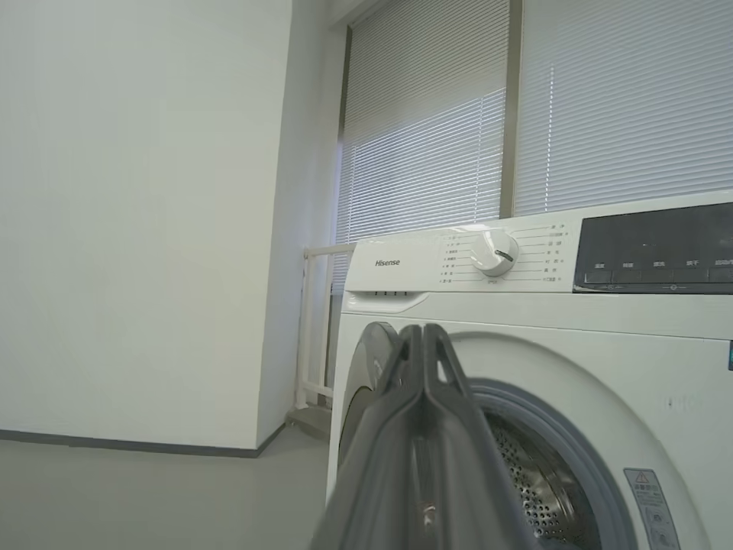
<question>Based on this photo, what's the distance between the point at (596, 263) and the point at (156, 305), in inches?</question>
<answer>I'd say 62.7 in.</answer>
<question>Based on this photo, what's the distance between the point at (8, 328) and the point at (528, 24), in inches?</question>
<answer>I'd say 85.9 in.</answer>
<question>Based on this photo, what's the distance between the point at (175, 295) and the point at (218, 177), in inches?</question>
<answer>I'd say 19.5 in.</answer>
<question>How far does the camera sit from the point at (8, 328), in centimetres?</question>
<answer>It's roughly 147.3 cm from the lens.</answer>
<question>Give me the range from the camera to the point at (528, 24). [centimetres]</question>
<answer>The point at (528, 24) sits about 127.0 cm away.</answer>
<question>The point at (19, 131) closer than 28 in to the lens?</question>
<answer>nope</answer>
